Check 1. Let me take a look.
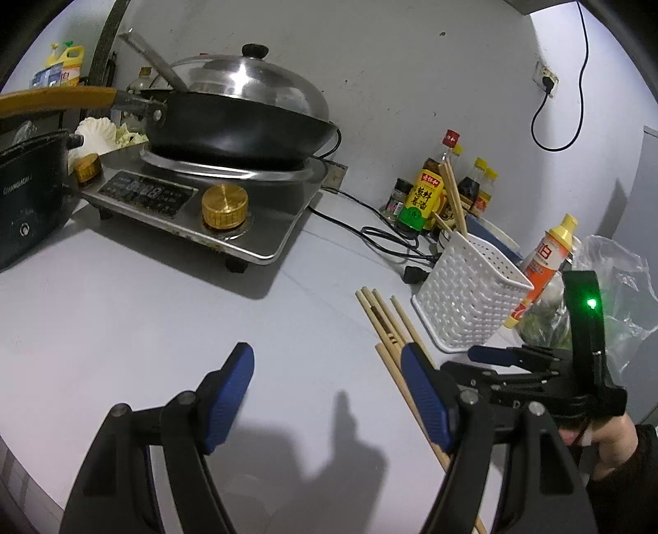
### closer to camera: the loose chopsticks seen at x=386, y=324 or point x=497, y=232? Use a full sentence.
Of the loose chopsticks seen at x=386, y=324 and point x=497, y=232, the lower depth value goes to the loose chopsticks seen at x=386, y=324.

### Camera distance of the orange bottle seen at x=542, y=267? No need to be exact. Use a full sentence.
Seen from the camera, the orange bottle seen at x=542, y=267 lies at a depth of 0.31 metres.

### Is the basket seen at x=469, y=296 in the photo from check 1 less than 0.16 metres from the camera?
nope

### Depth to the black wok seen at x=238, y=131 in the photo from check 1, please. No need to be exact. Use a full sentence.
The depth of the black wok seen at x=238, y=131 in the photo from check 1 is 0.22 metres.

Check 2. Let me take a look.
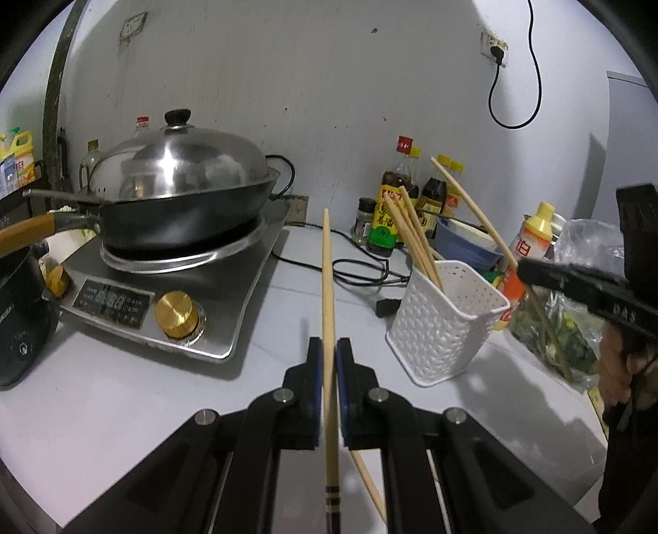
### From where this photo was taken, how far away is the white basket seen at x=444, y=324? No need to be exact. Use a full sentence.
The estimated depth of the white basket seen at x=444, y=324 from the camera is 0.23 metres.

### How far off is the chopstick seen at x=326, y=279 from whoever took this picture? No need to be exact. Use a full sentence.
From the viewpoint of this photo, the chopstick seen at x=326, y=279 is 0.16 metres away.

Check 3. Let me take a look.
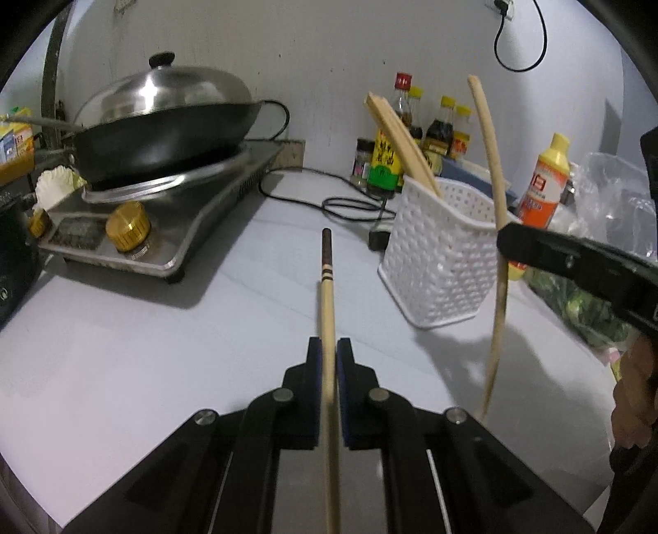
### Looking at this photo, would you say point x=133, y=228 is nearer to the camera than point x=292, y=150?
yep

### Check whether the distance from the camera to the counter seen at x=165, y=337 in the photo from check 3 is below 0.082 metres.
nope

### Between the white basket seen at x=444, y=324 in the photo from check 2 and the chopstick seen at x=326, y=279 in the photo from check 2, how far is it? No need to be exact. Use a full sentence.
The real-world distance between the chopstick seen at x=326, y=279 in the photo from check 2 and the white basket seen at x=444, y=324 in the photo from check 2 is approximately 0.14 metres.

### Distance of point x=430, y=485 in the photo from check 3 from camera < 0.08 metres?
yep

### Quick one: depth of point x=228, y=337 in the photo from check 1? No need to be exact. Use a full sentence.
Looking through the camera, point x=228, y=337 in the photo from check 1 is about 0.20 metres away.

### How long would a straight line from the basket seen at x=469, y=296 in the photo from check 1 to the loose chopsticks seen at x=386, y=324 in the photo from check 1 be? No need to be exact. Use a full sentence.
The loose chopsticks seen at x=386, y=324 in the photo from check 1 lies at a distance from the basket seen at x=469, y=296 in the photo from check 1 of about 0.10 metres.

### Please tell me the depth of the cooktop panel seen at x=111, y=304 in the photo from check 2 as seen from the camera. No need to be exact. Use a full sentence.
The cooktop panel seen at x=111, y=304 in the photo from check 2 lies at roughly 0.21 metres from the camera.

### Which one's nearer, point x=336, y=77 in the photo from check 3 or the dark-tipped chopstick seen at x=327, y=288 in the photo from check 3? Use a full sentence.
Checking point x=336, y=77 in the photo from check 3 against the dark-tipped chopstick seen at x=327, y=288 in the photo from check 3, the one with less depth is the dark-tipped chopstick seen at x=327, y=288 in the photo from check 3.

